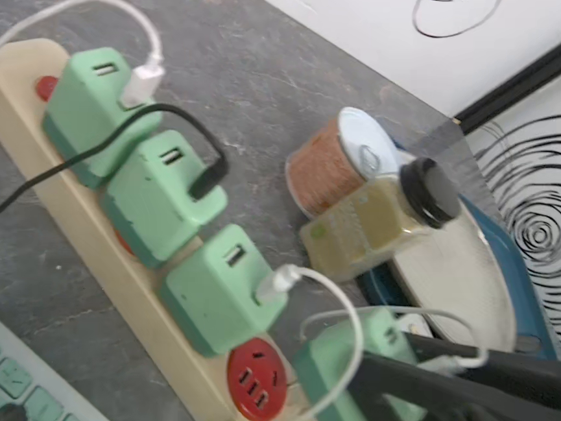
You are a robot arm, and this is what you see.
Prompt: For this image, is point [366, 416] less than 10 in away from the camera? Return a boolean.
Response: True

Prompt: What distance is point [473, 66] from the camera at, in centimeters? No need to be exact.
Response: Around 70 cm.

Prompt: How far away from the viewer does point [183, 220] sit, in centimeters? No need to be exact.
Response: Around 17 cm.

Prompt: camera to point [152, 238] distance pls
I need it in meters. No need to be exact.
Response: Around 0.18 m.

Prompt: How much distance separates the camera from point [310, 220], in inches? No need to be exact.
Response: Around 14 in.

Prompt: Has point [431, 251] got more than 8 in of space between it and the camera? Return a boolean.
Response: True

